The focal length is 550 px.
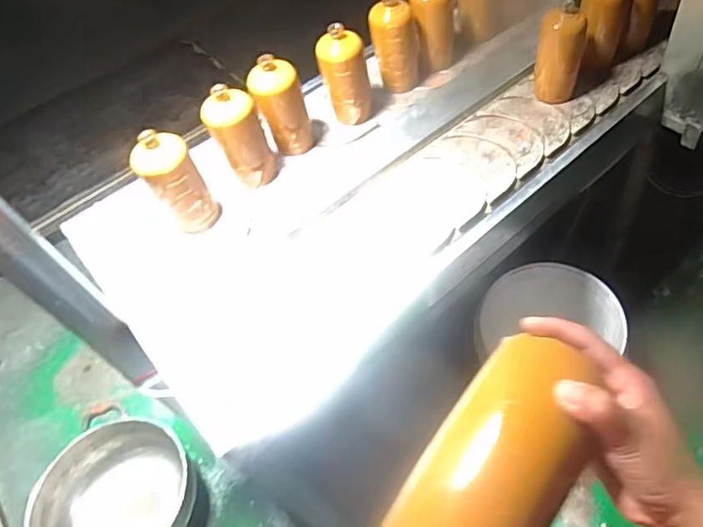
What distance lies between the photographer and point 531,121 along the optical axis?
1006mm

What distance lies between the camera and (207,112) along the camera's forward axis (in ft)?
3.032

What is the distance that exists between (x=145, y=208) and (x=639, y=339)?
1218 mm

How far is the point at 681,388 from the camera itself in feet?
4.390

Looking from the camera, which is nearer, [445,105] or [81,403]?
[445,105]

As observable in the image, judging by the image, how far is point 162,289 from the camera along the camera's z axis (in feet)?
3.082

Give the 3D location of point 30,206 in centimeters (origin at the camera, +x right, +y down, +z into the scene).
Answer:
(-104.7, -19.5, 199.4)

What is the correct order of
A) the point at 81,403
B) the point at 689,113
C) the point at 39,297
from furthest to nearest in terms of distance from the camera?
the point at 81,403, the point at 689,113, the point at 39,297

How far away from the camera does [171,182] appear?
91.0 centimetres

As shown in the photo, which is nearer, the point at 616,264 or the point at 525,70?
the point at 525,70

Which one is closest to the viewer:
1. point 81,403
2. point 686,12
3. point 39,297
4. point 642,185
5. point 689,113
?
point 39,297

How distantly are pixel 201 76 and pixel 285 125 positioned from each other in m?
1.408

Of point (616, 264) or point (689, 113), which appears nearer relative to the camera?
point (689, 113)

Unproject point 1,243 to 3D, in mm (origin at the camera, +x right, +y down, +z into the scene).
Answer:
(-401, -25, 705)

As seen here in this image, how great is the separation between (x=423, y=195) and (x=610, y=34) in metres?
0.490

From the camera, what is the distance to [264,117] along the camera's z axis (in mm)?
1017

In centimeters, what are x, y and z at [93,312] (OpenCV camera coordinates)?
(-36.2, 6.8, 85.5)

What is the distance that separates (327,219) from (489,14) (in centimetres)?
62.8

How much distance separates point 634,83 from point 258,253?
78.7 centimetres

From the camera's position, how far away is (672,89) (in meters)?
0.991

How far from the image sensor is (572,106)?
1.004 meters

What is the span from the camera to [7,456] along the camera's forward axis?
158.4 cm

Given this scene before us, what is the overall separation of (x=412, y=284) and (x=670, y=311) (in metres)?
1.008
